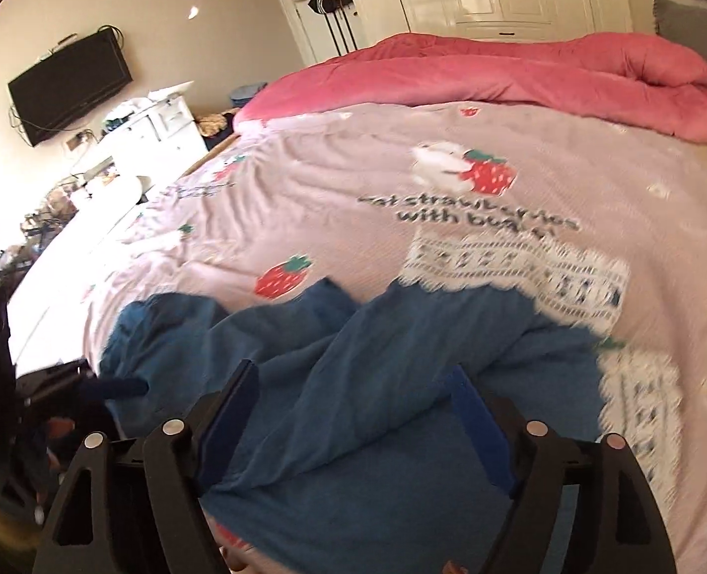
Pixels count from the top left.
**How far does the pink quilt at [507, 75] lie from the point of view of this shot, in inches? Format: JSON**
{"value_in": 18.2}

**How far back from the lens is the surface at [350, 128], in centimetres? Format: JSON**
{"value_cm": 57.6}

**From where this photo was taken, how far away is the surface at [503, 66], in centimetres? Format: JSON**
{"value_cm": 46.3}

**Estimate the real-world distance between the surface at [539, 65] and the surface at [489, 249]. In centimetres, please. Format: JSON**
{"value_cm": 56.3}

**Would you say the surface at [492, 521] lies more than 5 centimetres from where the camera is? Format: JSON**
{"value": true}

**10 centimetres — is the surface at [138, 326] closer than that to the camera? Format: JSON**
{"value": false}

